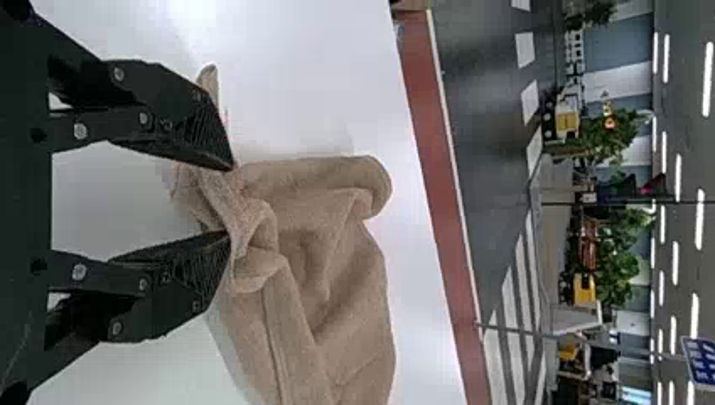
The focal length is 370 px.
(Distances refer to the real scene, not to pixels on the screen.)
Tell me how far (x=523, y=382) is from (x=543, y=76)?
6780 millimetres

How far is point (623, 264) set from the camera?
862.5 cm

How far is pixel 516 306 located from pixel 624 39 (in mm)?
10532

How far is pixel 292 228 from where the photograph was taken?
322 millimetres

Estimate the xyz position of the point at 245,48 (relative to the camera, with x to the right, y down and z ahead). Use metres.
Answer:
(-0.100, -0.136, 0.324)

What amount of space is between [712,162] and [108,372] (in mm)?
8920

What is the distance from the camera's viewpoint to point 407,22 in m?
2.53

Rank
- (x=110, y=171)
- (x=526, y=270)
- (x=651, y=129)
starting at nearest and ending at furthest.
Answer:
(x=110, y=171) → (x=526, y=270) → (x=651, y=129)

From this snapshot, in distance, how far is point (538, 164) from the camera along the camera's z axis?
722.8 centimetres

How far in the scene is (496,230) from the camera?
4390 millimetres

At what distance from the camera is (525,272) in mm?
5516

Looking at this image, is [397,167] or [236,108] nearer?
[236,108]

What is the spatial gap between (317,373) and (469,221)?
3.43 m

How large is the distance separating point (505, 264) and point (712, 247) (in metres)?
4.42

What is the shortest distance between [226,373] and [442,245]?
277.0 cm

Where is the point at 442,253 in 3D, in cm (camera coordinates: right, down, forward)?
(68.4, 42.5, 294.3)

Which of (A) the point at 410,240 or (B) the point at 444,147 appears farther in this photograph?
(B) the point at 444,147

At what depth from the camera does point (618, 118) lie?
27.532 feet

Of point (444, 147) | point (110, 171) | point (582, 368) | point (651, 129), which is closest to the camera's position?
point (110, 171)

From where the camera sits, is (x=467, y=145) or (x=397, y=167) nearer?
(x=397, y=167)

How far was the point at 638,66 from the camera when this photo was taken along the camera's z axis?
1079.2cm

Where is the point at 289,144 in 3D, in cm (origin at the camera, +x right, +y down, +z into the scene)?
(-6.8, -5.7, 36.4)

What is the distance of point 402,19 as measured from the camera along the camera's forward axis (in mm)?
2466
